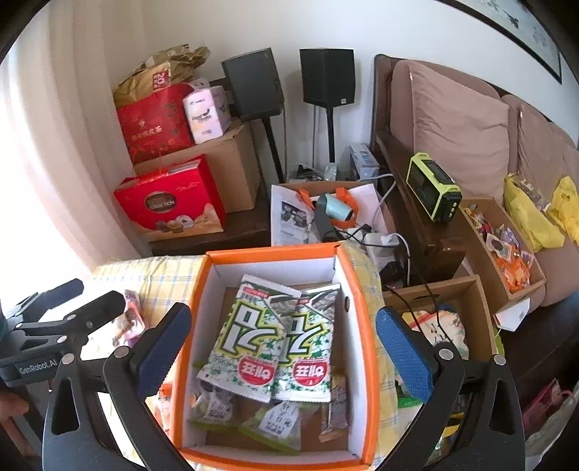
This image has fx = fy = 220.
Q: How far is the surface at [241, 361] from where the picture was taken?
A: About 8.2 in
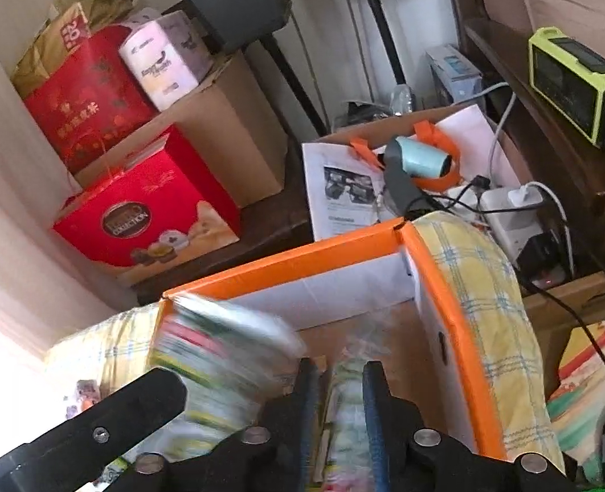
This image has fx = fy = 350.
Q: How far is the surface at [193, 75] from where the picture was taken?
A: About 21.7 in
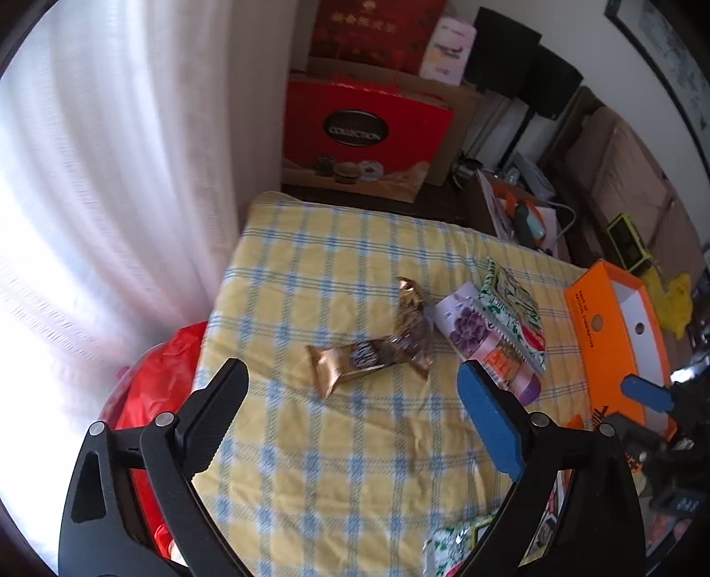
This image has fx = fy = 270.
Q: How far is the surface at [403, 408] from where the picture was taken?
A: About 7.1 in
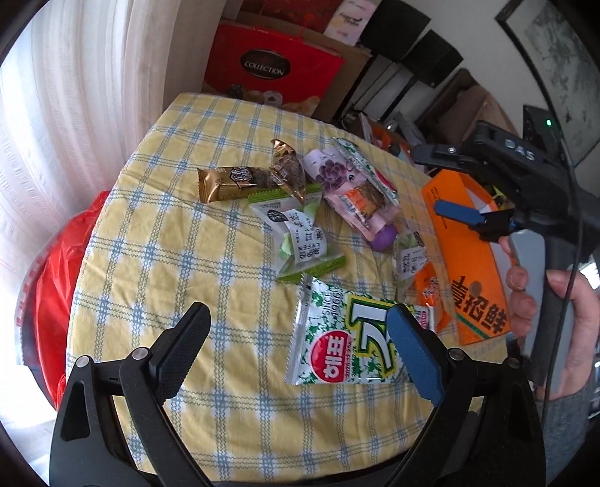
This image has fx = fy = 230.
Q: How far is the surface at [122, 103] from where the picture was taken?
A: About 6.8 in
